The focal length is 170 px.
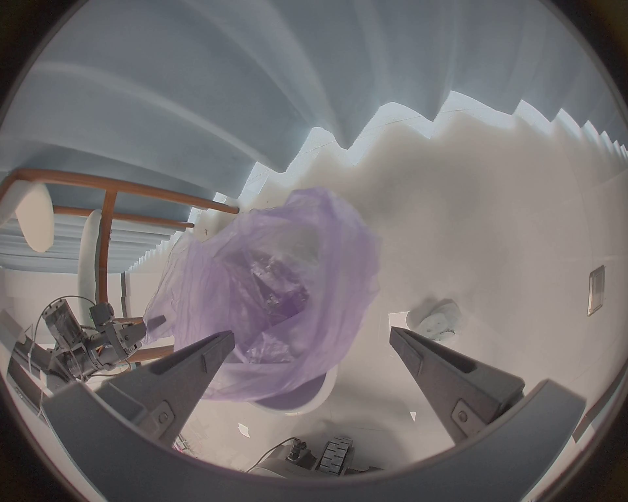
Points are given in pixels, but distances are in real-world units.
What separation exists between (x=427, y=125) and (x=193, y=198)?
663 mm

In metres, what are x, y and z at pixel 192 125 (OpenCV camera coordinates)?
(-0.275, -0.288, 0.279)

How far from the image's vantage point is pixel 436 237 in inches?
11.92

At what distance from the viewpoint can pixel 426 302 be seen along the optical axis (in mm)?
303

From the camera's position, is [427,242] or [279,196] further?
[279,196]

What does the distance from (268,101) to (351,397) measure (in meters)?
0.71

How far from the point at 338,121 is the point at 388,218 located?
0.745 feet

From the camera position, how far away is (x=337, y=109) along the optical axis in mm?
256

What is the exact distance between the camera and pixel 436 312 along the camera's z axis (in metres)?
0.27

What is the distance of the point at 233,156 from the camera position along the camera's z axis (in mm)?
417

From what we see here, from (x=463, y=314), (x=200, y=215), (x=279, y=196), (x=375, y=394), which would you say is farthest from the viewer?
(x=200, y=215)

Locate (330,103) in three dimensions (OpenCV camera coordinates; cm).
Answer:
(3.0, -25.7, 23.5)

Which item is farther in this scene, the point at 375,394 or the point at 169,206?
the point at 169,206

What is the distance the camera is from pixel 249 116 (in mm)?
266

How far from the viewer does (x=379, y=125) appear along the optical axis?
36.4 cm

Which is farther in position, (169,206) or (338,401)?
(169,206)

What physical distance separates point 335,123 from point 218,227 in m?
0.56

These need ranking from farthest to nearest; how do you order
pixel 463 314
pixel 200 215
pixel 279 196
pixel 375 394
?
pixel 200 215, pixel 279 196, pixel 375 394, pixel 463 314

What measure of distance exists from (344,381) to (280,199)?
1.760 ft

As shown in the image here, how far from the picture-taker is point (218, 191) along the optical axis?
461 mm

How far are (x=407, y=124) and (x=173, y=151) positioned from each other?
57.4 cm

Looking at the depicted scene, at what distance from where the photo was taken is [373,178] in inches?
14.51

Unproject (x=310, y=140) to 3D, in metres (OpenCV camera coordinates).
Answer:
(-0.007, -0.334, 0.452)
